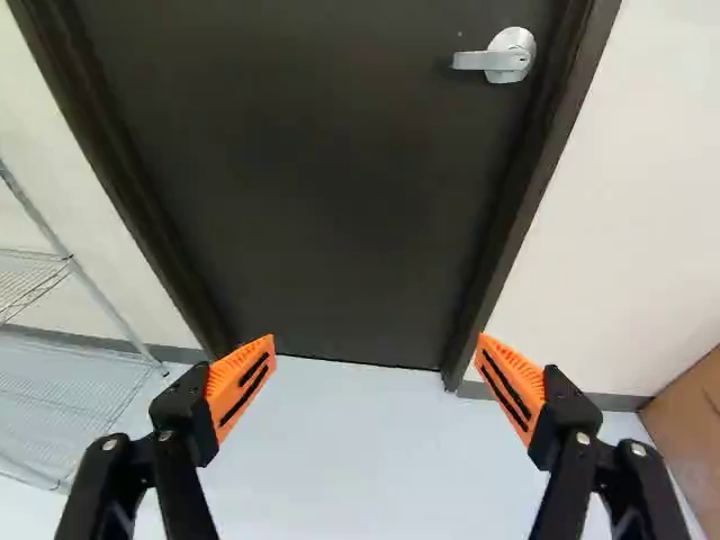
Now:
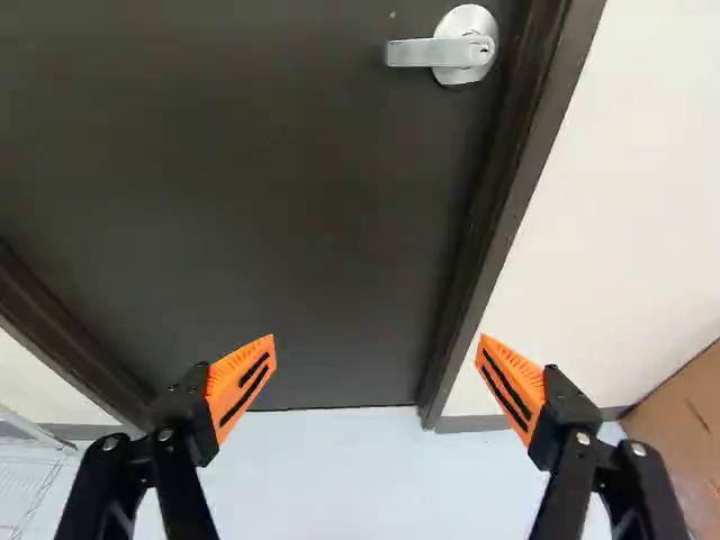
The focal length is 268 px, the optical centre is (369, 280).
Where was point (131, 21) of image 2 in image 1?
[282, 32]
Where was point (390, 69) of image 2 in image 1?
[454, 72]
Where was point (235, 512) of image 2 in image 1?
[281, 430]
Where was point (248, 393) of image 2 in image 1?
on the gripper
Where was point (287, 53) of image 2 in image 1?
[382, 59]
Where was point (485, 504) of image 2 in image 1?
[496, 461]
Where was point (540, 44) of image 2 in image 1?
[564, 56]
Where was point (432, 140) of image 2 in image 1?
[480, 125]
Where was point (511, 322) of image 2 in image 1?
[533, 284]
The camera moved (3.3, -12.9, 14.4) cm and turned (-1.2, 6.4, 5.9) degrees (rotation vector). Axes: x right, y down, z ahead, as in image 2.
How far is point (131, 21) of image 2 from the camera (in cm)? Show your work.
Same point in image 1: (282, 32)
Lens distortion: too large to triangulate
Depth by eye ≈ 31.3 cm
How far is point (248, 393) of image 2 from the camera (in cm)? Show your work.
Same point in image 1: it moves with the camera, so can't triangulate
Depth by eye ≈ 15.5 cm
